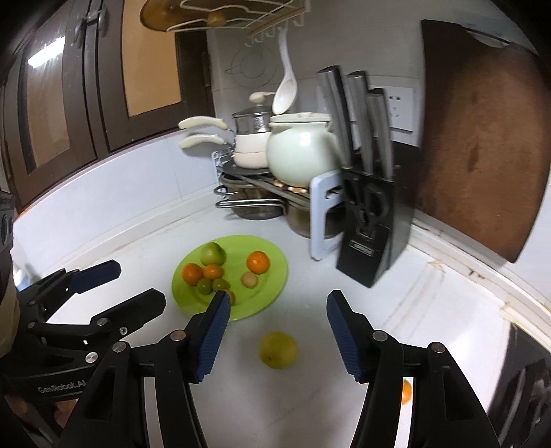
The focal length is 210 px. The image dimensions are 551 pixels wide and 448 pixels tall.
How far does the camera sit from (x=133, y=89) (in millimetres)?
398

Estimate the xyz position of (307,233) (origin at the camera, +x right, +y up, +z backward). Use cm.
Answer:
(6.2, 0.6, -46.7)

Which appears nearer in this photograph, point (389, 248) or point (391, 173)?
point (391, 173)

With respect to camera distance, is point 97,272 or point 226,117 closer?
point 97,272

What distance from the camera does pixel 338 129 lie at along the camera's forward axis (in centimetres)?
22.8

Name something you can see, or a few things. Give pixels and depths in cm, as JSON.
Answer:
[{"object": "loose yellow round fruit", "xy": [277, 349], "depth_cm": 22.9}]

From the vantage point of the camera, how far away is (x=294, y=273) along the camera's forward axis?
1.285ft

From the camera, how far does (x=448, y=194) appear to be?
291 mm

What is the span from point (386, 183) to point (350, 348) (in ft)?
0.686

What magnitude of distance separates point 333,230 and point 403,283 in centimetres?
18.5

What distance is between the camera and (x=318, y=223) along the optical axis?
0.346 meters

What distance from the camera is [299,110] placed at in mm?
507

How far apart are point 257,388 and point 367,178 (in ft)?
0.988

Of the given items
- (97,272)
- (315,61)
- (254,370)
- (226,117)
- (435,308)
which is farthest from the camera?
(226,117)

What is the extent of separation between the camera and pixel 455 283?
0.310 meters

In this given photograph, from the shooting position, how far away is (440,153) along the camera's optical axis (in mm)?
272

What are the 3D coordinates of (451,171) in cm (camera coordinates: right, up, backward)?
(30.3, 11.5, -26.8)

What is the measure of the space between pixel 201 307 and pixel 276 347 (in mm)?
153
